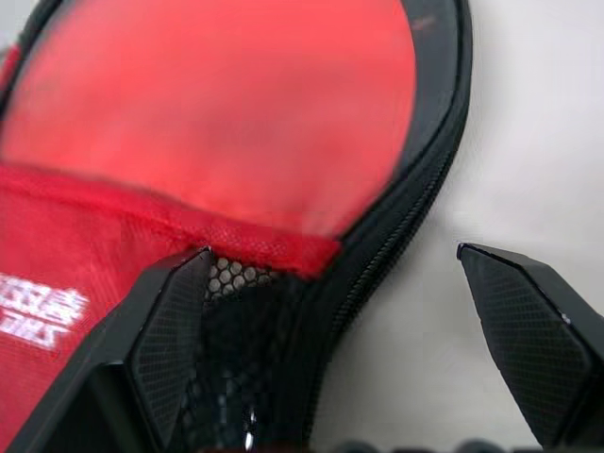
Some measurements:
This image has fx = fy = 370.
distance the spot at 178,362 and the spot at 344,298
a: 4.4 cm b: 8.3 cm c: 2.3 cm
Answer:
a
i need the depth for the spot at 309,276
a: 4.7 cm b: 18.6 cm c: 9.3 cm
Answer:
c
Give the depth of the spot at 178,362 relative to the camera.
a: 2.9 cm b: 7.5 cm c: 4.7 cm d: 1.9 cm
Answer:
b
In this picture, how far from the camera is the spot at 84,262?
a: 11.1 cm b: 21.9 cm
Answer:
a
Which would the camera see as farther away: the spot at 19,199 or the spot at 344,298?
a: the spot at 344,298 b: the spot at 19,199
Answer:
b
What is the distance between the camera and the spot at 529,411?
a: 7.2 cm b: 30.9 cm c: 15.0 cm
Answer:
a
